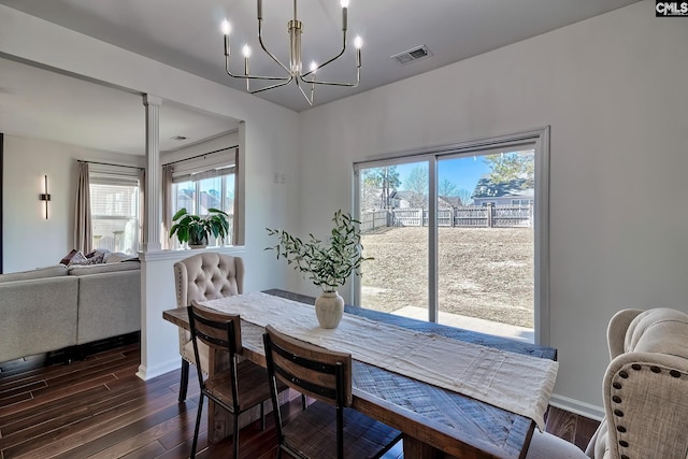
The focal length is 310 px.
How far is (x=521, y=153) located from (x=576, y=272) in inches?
40.1

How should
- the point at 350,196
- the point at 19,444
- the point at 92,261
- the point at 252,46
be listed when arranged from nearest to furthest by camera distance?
the point at 19,444, the point at 252,46, the point at 350,196, the point at 92,261

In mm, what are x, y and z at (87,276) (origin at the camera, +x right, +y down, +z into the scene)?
(-2496, 460, 2998)

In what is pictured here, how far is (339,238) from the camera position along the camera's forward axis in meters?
1.70

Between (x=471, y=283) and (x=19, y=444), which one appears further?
(x=471, y=283)

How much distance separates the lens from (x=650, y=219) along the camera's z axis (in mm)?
1991

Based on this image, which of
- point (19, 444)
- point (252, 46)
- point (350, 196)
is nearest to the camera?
point (19, 444)

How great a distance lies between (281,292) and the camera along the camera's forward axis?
2596 mm

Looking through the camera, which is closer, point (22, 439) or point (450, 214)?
point (22, 439)

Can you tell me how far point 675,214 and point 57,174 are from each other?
26.3 feet

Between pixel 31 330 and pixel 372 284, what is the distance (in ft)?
10.5

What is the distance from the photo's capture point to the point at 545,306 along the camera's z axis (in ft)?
7.77

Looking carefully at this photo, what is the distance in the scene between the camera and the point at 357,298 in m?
3.59

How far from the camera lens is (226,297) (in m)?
2.54

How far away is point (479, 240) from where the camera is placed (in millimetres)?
2752

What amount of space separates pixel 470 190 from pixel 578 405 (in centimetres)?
181

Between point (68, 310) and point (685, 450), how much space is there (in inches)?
158

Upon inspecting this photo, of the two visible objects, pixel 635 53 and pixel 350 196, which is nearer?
pixel 635 53

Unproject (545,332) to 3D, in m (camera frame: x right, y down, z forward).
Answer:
(1.55, 0.79, 2.36)

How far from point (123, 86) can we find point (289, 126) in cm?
184

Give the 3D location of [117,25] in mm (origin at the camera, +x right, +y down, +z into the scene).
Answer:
(-1666, -1504, 2268)

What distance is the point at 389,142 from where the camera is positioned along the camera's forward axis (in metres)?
3.24

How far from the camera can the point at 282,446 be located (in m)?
1.27
